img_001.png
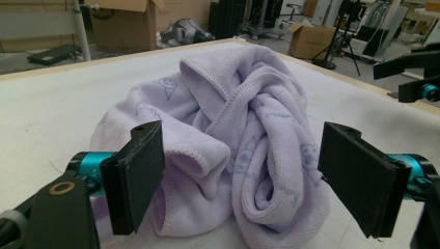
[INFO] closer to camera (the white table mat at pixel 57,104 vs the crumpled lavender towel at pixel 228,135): crumpled lavender towel
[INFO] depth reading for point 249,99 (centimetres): 16.9
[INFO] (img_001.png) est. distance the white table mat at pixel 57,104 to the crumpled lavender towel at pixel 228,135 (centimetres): 22.6
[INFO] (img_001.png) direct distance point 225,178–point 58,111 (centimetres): 21.4
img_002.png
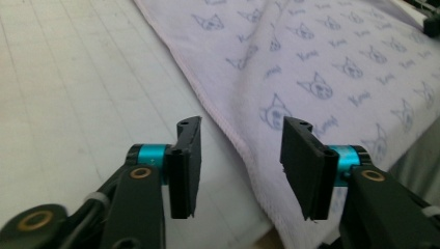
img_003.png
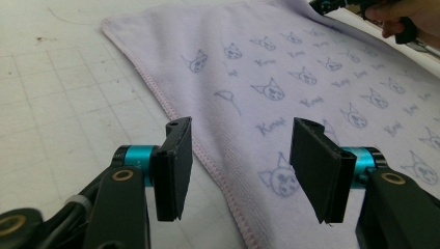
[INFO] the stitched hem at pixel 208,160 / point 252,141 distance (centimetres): 3.7
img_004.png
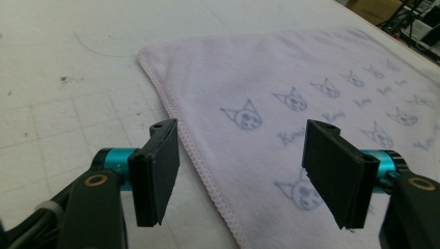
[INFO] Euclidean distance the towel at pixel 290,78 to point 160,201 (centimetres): 18.1
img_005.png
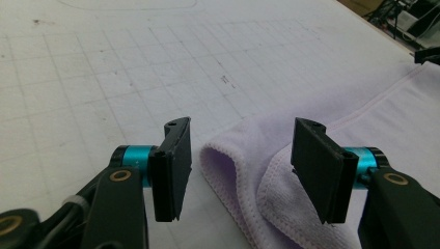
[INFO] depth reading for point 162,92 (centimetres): 15.8
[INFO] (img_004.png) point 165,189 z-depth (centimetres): 7.7
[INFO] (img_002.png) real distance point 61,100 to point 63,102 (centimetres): 0.2
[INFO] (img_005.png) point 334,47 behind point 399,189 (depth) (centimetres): 23.9
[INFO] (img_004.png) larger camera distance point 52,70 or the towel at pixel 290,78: towel at pixel 290,78
